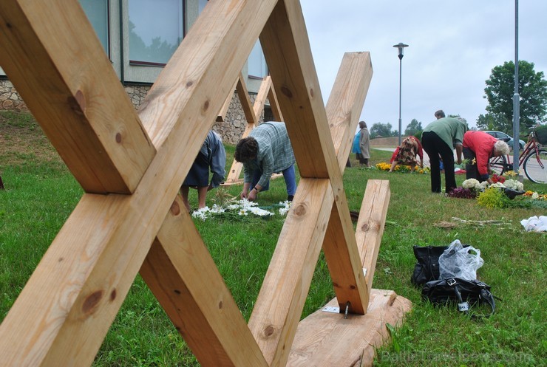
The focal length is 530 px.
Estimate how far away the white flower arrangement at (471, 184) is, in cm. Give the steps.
Endpoints: (461, 184), (480, 184)
Real span: about 32.9 cm
Span in pixels = 480 - 461 = 19 px
Distance = focal length * real span / span in pixels = 530 * 32.9 / 19 = 917.7 cm
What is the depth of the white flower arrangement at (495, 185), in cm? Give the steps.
Endpoints: (488, 186), (505, 187)
Real span: about 28.1 cm
Span in pixels = sqrt((505 - 488)^2 + (187 - 186)^2) = 17 px
Distance = focal length * real span / span in pixels = 530 * 28.1 / 17 = 876.1 cm
